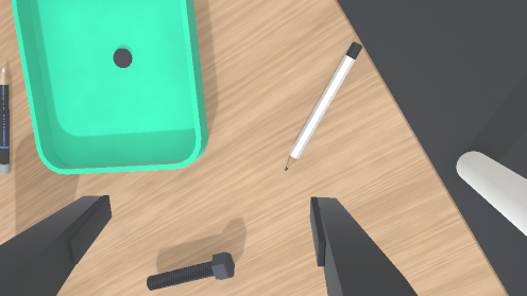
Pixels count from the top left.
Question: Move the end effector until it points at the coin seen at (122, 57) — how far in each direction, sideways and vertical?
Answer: 5.3 in left and 0.0 in up

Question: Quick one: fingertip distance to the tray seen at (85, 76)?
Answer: 14.4 in

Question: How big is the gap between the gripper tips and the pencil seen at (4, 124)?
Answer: 16.9 in

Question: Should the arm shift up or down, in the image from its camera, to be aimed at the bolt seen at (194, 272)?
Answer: down

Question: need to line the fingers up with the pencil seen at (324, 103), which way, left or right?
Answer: right

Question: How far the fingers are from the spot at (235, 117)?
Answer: 11.6 in

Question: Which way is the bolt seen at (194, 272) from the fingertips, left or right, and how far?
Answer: 2.5 in left

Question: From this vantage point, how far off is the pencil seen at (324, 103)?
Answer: 15.2 in

